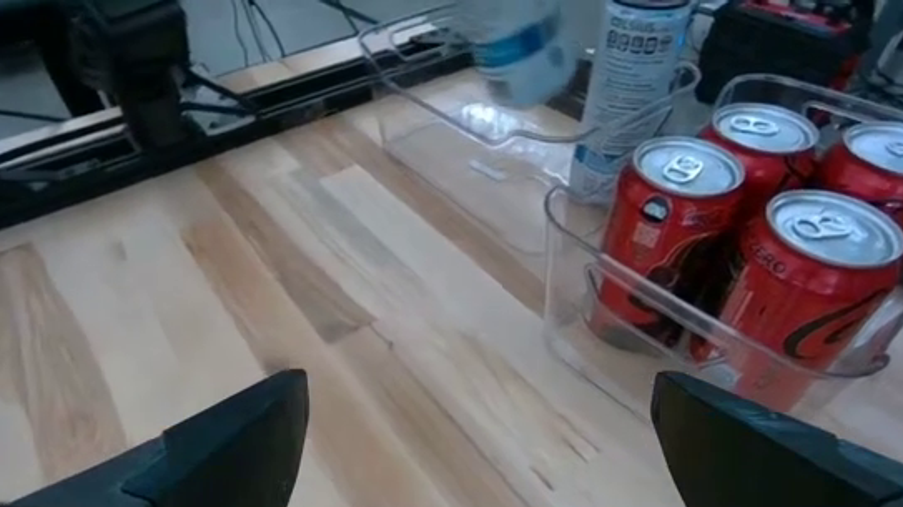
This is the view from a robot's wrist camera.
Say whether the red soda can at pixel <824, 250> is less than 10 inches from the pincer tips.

Yes

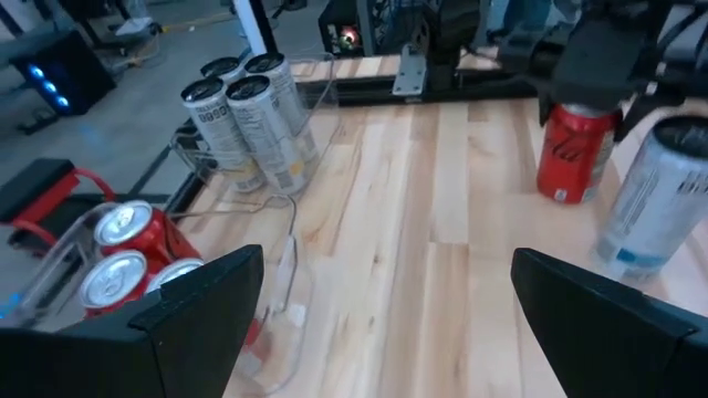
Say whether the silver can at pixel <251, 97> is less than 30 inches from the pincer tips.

Yes

